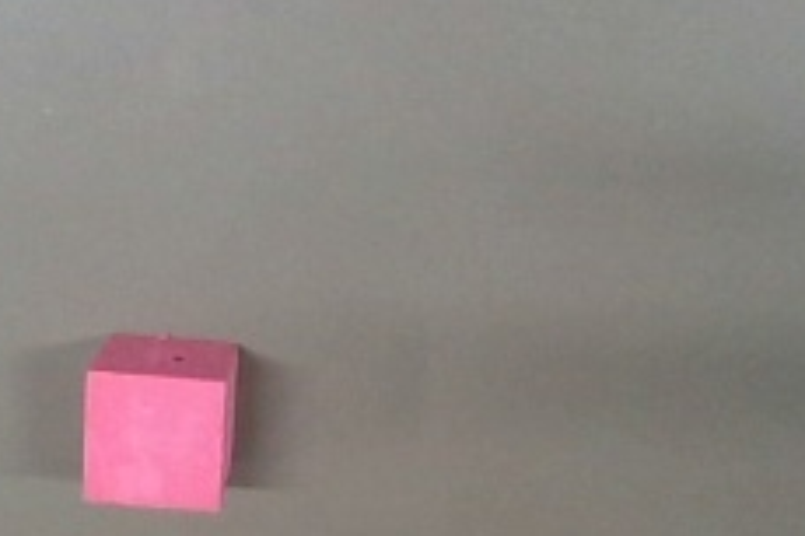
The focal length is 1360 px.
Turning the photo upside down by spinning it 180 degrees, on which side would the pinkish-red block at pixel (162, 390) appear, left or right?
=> Right
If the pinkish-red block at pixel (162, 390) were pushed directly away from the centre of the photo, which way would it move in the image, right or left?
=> Left
